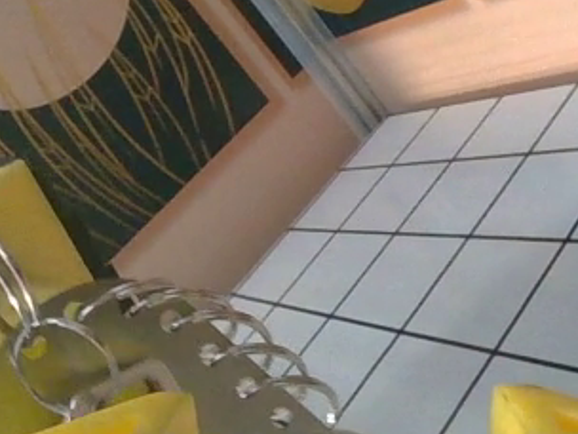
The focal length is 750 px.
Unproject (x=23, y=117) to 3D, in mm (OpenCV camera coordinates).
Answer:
(-277, -105, 792)

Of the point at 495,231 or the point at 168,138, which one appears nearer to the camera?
the point at 495,231

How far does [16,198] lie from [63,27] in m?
0.719

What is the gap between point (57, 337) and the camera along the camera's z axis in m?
0.132

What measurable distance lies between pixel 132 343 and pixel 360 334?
0.494 metres

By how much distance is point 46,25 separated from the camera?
80.3 cm

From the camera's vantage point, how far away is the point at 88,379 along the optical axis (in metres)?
0.131

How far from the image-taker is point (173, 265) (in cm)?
86.5

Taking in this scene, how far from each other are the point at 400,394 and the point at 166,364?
0.415 meters

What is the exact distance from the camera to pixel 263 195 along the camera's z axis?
919mm

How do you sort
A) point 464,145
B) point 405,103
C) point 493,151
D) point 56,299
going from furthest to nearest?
point 405,103 > point 464,145 > point 493,151 > point 56,299

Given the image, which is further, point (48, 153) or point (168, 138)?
point (168, 138)

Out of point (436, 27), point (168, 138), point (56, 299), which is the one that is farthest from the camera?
point (168, 138)

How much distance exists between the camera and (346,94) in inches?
37.47

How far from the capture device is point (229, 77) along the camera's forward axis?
902mm

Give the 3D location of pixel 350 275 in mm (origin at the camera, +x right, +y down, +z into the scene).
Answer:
(57, 52, 694)

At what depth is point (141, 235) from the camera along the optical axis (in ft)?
2.789

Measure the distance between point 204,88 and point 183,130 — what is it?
57 millimetres

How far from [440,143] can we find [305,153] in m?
0.217

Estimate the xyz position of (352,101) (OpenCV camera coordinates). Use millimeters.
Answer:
(82, -148, 956)

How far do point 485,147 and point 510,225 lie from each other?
14.4cm

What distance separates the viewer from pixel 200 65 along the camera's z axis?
885mm
